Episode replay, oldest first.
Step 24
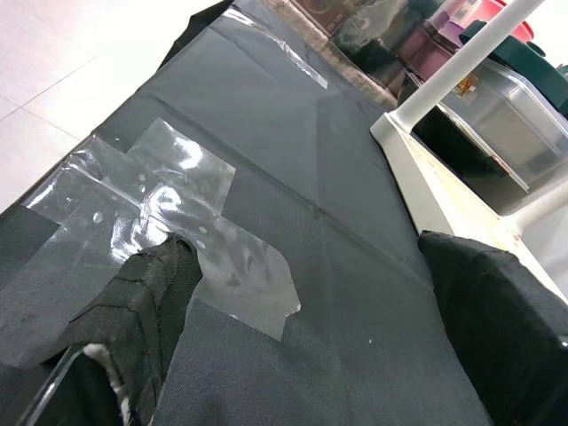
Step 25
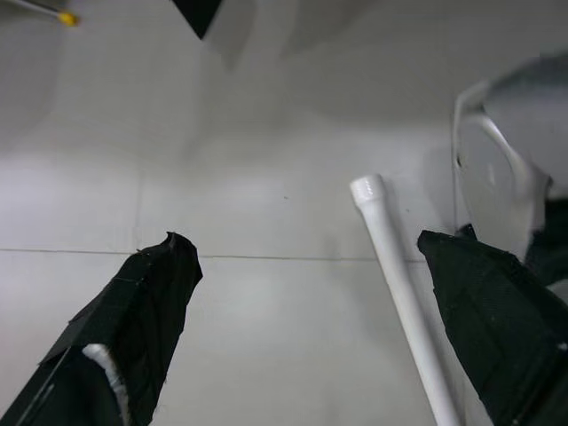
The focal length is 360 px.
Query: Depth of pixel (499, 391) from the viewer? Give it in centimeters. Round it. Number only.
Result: 7
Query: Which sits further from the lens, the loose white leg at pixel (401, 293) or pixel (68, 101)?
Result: pixel (68, 101)
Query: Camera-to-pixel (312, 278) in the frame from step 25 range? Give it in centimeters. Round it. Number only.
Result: 54
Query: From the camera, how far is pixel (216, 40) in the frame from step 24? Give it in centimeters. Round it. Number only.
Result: 39
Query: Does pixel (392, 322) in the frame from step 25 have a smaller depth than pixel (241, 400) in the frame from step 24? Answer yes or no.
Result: No.
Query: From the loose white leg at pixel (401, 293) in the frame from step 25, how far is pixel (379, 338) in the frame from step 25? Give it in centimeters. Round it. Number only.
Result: 7
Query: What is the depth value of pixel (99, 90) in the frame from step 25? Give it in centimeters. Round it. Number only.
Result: 81
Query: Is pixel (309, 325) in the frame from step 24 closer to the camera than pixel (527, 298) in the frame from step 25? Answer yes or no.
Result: No.
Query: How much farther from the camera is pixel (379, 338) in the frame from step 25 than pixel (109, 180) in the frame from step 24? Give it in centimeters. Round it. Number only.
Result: 34
